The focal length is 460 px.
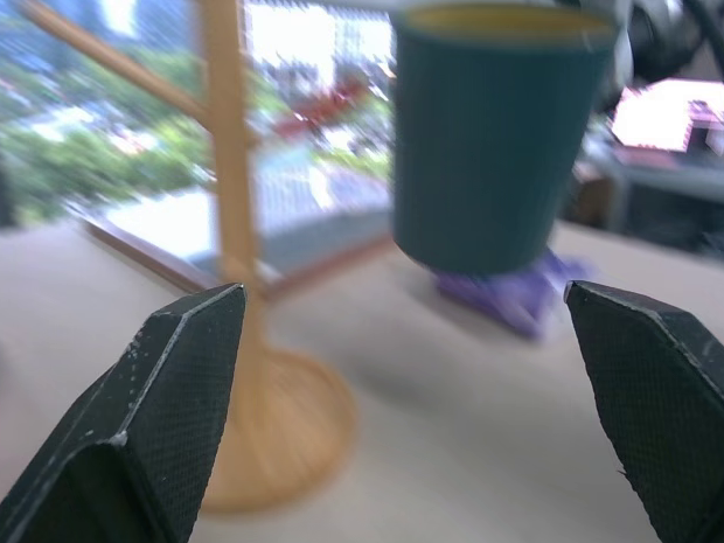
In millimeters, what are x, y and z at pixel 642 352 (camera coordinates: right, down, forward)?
(45, 13, 73)

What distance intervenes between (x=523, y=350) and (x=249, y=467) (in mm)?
227

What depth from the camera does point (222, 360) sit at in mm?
87

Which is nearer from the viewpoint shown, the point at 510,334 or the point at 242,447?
the point at 242,447

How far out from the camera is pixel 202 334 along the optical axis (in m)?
0.078

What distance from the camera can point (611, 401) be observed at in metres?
0.084

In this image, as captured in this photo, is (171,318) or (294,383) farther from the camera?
(294,383)

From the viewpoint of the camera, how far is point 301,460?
0.249 meters

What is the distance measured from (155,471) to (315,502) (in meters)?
0.200

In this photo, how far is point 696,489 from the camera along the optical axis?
62 mm

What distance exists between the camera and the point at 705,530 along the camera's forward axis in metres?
0.061

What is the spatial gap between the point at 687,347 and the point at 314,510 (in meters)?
0.214

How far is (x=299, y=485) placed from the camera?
237mm

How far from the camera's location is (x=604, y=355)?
0.282ft

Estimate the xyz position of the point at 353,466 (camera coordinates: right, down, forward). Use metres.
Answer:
(-0.005, 0.110, 0.260)

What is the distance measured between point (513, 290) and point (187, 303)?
33.7 cm

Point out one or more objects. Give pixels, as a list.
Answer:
- mug [489, 140]

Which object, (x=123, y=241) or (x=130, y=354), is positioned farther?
(x=123, y=241)
